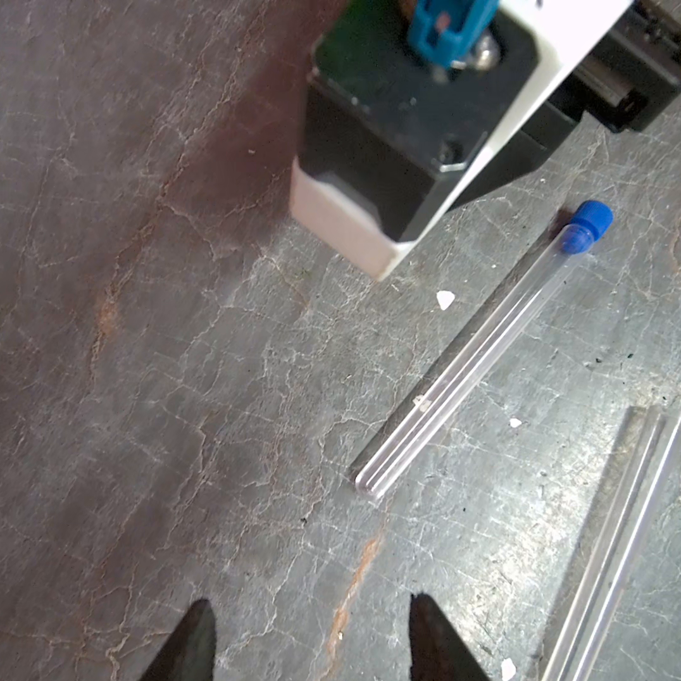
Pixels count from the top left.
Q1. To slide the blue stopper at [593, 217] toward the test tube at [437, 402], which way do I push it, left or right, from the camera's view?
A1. left

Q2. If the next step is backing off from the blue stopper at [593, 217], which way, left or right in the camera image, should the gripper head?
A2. left

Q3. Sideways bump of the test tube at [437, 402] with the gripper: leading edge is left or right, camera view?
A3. right

